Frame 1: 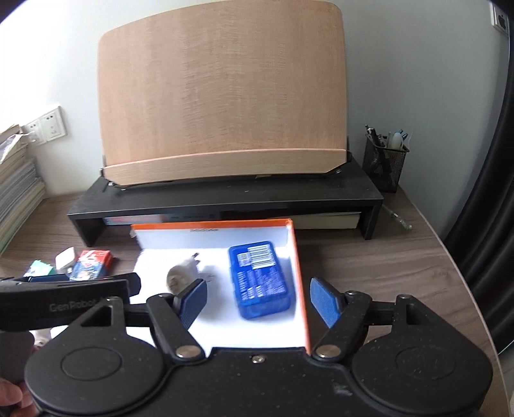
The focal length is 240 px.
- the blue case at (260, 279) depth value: 25.7 cm
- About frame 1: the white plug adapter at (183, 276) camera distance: 24.2 cm
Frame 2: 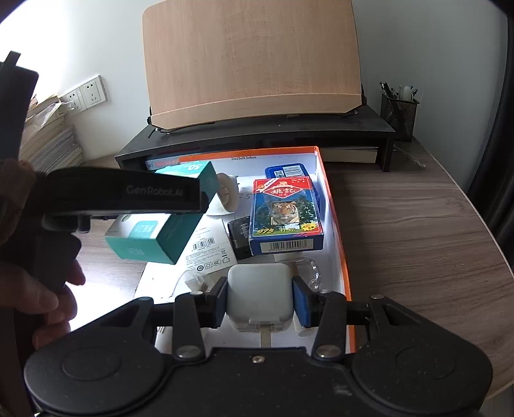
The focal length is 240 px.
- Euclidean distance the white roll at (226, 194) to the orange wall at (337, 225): 14.2 cm
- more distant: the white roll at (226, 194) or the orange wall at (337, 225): The white roll
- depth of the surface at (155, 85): 36.8 cm
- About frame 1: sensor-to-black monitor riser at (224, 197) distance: 31.2 cm
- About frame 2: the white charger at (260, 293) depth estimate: 12.6 cm
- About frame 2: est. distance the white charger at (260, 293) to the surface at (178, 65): 42.1 cm
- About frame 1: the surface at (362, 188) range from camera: 31.7 cm
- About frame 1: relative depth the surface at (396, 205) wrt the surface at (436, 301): 16.2 cm
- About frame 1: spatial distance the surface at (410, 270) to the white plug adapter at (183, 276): 30.3 cm
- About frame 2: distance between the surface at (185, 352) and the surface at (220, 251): 19.3 cm
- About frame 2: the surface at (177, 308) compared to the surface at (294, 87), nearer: The surface at (177, 308)
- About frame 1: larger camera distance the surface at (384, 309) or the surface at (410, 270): The surface at (410, 270)
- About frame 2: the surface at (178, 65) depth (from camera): 34.6 cm
